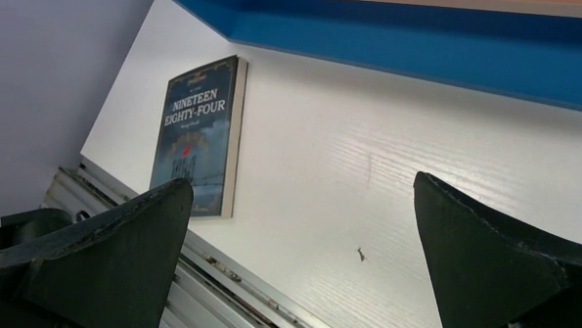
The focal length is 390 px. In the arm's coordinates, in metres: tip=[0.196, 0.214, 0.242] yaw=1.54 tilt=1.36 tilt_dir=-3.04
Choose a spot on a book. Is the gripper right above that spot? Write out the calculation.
Book: at (202, 110)
Where the gripper would land: (450, 256)
Offset right in the image ≈ -0.276 m
Offset up in the image ≈ 0.205 m
Image right, in the arm's axes = (cos(yaw), sin(yaw)) = (cos(1.54), sin(1.54)) = (0.031, 1.000)
Image up, in the arm's axes = (-sin(yaw), cos(yaw)) = (-1.000, 0.031)
Move = offset right × image right + offset up × image up = -0.276 × (0.031, 1.000) + 0.205 × (-1.000, 0.031) = (-0.214, -0.270) m
New position = tip + move = (0.196, 0.214) + (-0.214, -0.270) = (-0.018, -0.056) m
Distance to move = √((-0.214)² + (-0.270)²) = 0.345 m
Lined up (within 0.02 m)? 0.345 ≥ 0.02, so no
